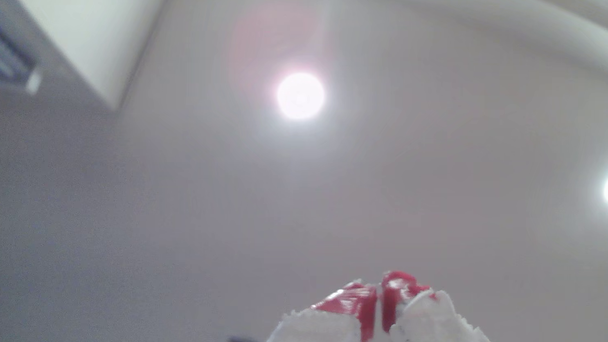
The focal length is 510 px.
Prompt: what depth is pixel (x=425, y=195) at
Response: 722 millimeters

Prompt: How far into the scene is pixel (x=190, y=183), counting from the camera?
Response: 731 millimeters

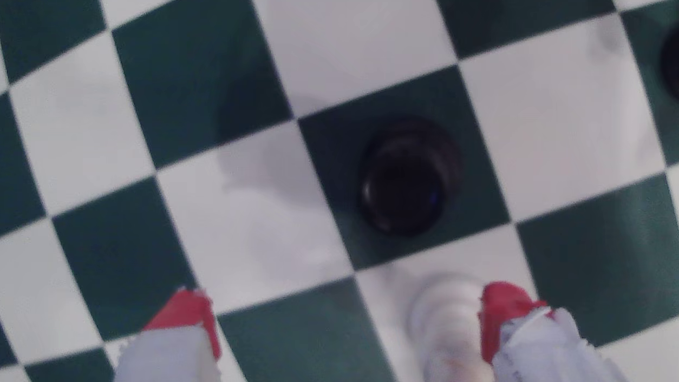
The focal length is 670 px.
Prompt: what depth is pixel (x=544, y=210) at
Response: 135 millimeters

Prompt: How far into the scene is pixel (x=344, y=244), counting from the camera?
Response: 143 millimeters

